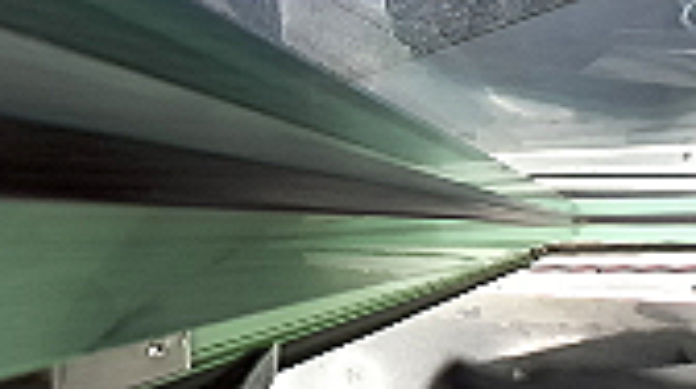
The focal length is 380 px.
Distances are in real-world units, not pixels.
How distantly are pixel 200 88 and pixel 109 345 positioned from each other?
80 millimetres

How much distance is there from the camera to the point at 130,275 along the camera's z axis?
0.326ft

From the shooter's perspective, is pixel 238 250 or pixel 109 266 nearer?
pixel 109 266

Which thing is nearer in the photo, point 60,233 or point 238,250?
point 60,233

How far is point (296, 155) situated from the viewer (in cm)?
14.3

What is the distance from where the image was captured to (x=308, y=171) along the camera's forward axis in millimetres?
146

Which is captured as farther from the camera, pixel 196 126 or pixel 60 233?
pixel 196 126

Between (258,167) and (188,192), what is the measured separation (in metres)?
0.027

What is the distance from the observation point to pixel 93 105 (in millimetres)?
98

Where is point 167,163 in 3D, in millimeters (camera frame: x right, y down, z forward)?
(-50, -9, 104)

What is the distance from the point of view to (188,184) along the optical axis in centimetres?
10.8

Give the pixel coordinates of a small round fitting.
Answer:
(155, 349)

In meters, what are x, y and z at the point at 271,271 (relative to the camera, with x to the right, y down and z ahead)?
(-0.028, 0.028, 0.137)

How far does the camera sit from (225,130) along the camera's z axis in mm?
125

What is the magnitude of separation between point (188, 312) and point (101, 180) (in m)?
0.045

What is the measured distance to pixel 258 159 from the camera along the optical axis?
12.9cm

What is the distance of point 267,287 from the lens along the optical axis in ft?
0.437

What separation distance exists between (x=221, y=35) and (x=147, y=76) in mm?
27
